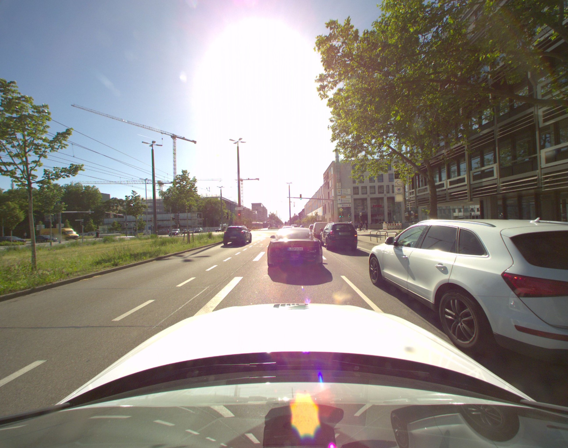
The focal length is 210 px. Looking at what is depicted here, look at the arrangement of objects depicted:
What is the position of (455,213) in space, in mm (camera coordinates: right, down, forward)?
(52769, -2943, 67112)

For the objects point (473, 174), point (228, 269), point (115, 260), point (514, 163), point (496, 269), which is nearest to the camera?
point (496, 269)

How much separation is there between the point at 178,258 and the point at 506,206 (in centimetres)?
2706

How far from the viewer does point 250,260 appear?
947 cm

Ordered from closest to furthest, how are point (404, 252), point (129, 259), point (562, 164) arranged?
1. point (404, 252)
2. point (129, 259)
3. point (562, 164)

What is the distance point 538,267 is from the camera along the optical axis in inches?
80.1

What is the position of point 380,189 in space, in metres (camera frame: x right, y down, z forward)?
(28.76, -10.10, 65.78)

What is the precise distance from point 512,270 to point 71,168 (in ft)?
38.5

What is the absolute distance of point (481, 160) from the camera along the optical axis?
18.3 metres

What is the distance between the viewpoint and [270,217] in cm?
7302

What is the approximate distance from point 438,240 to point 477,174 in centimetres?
2116

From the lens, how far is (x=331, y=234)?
483 inches

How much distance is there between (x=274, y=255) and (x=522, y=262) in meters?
5.55

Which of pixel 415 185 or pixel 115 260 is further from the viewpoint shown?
pixel 415 185

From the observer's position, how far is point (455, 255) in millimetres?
2851

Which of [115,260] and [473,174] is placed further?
[473,174]

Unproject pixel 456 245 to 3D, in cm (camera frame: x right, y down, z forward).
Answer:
(229, 31, 289)

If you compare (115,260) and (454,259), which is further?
(115,260)

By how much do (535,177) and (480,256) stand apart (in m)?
17.5

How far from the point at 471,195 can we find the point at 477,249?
20647 millimetres

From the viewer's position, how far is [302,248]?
7016mm

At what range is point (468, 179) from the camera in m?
18.3

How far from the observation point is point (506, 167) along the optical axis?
639 inches
